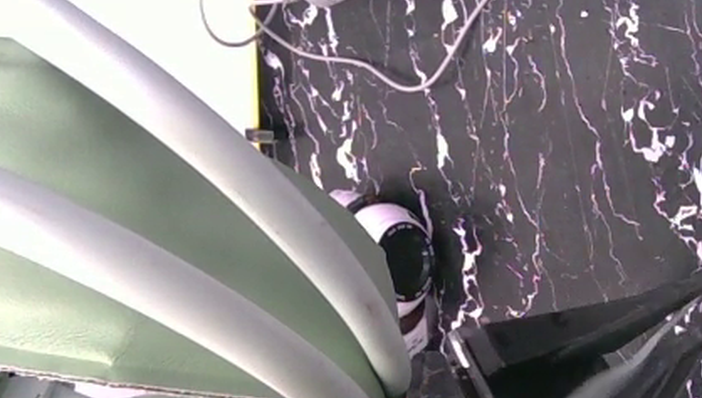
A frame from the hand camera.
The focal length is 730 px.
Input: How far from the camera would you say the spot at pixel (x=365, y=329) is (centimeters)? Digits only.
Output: 10.9
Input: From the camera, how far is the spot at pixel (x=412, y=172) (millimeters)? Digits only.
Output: 647
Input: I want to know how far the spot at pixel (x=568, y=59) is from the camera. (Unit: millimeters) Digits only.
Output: 504
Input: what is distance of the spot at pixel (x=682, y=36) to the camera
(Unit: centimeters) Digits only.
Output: 43.8
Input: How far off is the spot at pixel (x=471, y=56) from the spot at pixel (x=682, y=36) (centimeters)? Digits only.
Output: 17.3
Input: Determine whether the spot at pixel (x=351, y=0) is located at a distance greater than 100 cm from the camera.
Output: no
